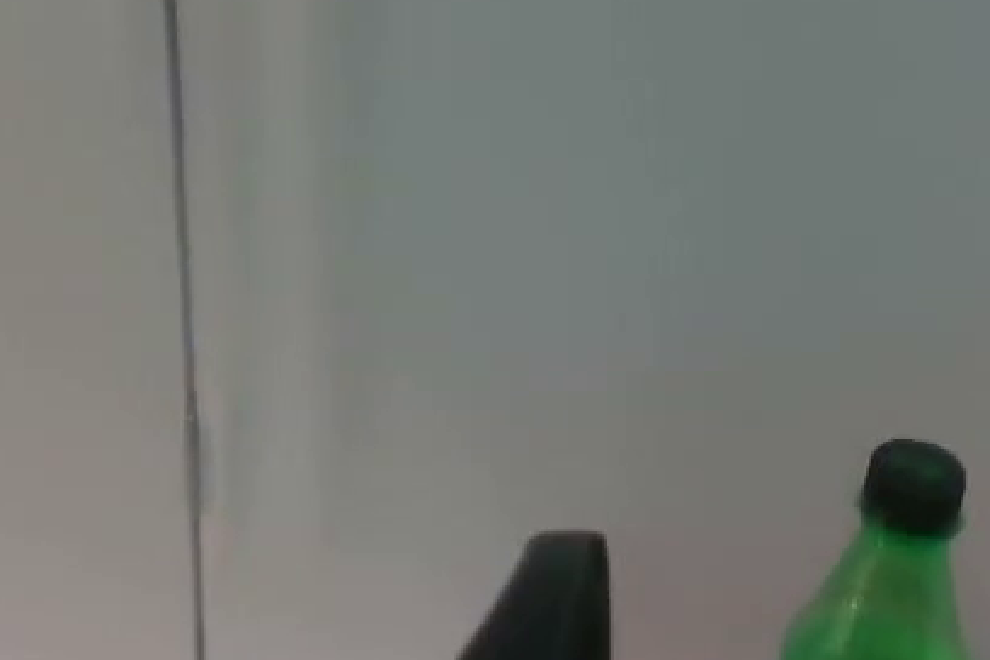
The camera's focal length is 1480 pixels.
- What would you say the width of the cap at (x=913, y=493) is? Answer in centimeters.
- About 2.8 cm
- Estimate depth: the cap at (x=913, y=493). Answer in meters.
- About 0.433 m
